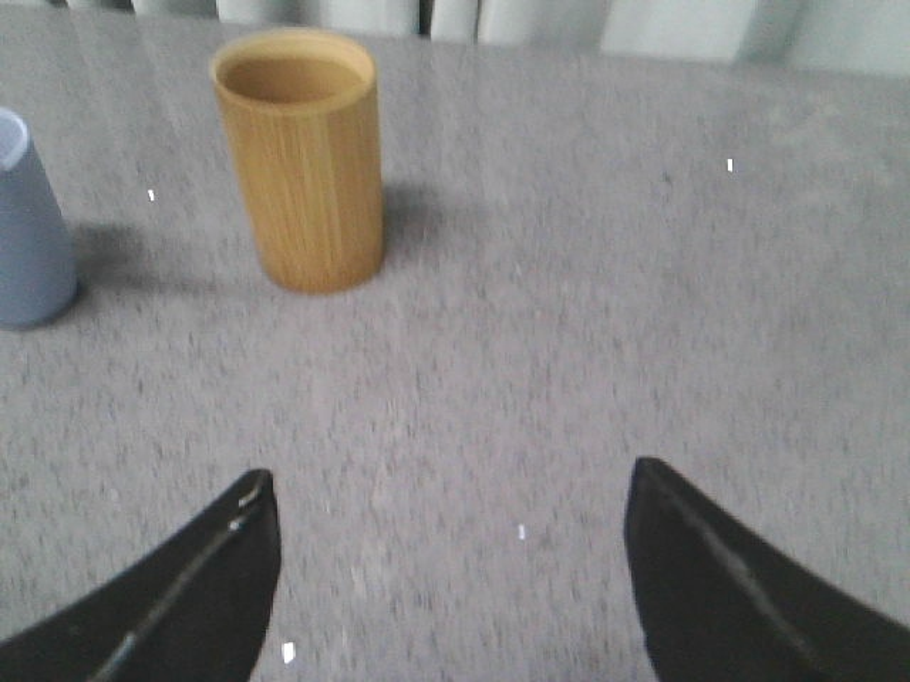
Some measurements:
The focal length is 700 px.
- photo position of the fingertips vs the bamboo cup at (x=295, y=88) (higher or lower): Lower.
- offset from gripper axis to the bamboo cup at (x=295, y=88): 3.5 inches left; 2.2 inches up.
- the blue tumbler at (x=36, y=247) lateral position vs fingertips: 8.6 inches left.
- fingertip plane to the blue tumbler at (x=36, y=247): 10.1 inches.
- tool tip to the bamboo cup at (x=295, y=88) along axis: 12.0 inches.
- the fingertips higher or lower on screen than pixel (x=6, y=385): Lower.
